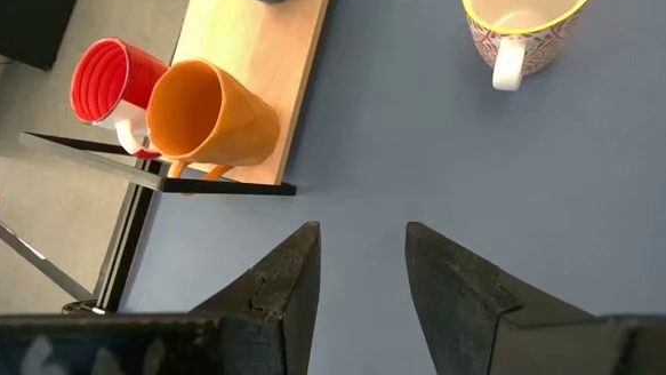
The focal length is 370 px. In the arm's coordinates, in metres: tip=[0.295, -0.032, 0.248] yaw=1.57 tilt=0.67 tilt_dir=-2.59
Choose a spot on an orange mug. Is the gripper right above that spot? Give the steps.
Orange mug: pixel (207, 118)
Where the gripper would land: (447, 247)
Error right in the image ~ -0.209 m
Error up in the image ~ 0.123 m
Image right, in the arm's axes = (cos(yaw), sin(yaw)) = (cos(1.57), sin(1.57)) = (0.001, 1.000)
Image up, in the arm's axes = (-sin(yaw), cos(yaw)) = (-1.000, 0.001)
Move = error right * image right + error up * image up = -0.209 * (0.001, 1.000) + 0.123 * (-1.000, 0.001) = (-0.123, -0.209) m
New position = tip + move = (0.295, -0.032) + (-0.123, -0.209) = (0.172, -0.241) m
Length of the move = sqrt((-0.123)**2 + (-0.209)**2) = 0.243 m
Lined up (within 0.02 m)? 0.243 >= 0.02, so no
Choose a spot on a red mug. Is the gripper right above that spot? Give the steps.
Red mug: pixel (107, 78)
Where the gripper would land: (447, 247)
Error right in the image ~ -0.310 m
Error up in the image ~ 0.168 m
Image right, in the arm's axes = (cos(yaw), sin(yaw)) = (cos(1.57), sin(1.57)) = (0.001, 1.000)
Image up, in the arm's axes = (-sin(yaw), cos(yaw)) = (-1.000, 0.001)
Move = error right * image right + error up * image up = -0.310 * (0.001, 1.000) + 0.168 * (-1.000, 0.001) = (-0.168, -0.310) m
New position = tip + move = (0.295, -0.032) + (-0.168, -0.310) = (0.127, -0.342) m
Length of the move = sqrt((-0.168)**2 + (-0.310)**2) = 0.353 m
Lined up (within 0.02 m)? 0.353 >= 0.02, so no
